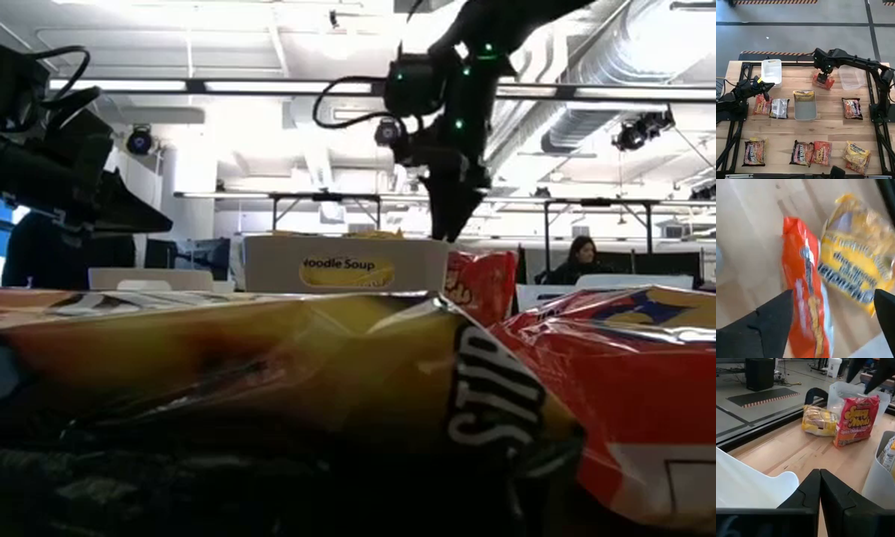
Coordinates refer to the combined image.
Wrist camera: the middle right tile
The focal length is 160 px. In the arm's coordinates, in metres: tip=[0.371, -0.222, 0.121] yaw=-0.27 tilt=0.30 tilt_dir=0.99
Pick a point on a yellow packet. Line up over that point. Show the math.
Yellow packet: pixel (869, 280)
Going straight down, the gripper lands at: (822, 278)
Error right in the picture ~ 0.061 m
Error up in the picture ~ -0.004 m
Picture right, in the arm's axes = (cos(yaw), sin(yaw)) = (cos(-0.27), sin(-0.27)) = (0.964, -0.267)
Picture up, in the arm's axes = (-sin(yaw), cos(yaw)) = (0.267, 0.964)
Move = error right * picture right + error up * picture up = 0.061 * (0.964, -0.267) + (-0.004) * (0.267, 0.964) = (0.058, -0.020) m
Goal = tip + move = (0.371, -0.222) + (0.058, -0.020) = (0.429, -0.242) m
Length of the move = sqrt(0.058**2 + (-0.020)**2) = 0.061 m
Lined up before the move (within 0.02 m)? 0.061 >= 0.02, so no
